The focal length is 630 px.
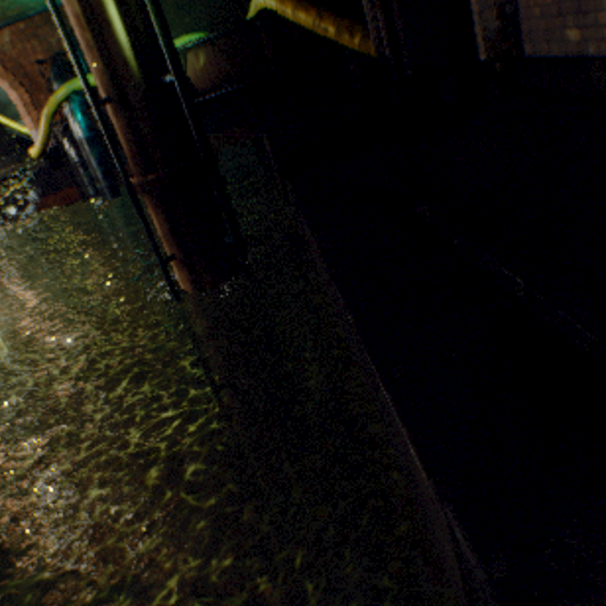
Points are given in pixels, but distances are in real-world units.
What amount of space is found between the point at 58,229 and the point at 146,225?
16.6 metres

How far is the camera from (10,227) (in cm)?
2338

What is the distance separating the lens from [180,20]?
23719mm

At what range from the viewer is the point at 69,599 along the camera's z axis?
9.95 m

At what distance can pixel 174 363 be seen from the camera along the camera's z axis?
17309 mm

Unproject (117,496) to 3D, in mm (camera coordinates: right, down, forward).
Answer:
(-3832, 4004, 12271)

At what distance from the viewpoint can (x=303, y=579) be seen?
8466 mm

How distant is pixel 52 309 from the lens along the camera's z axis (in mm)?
23919

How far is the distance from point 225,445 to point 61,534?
3.64 meters

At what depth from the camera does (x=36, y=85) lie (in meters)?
23.8

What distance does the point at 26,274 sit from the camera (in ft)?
78.8

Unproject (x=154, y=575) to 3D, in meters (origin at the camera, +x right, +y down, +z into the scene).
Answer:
(-2.50, 4.58, 9.92)

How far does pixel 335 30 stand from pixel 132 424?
973 centimetres

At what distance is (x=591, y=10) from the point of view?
4.83 metres

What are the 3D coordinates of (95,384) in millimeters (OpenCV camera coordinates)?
(-6005, 2421, 17541)

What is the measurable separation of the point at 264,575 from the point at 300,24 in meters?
10.3

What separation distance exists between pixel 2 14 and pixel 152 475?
14051 mm
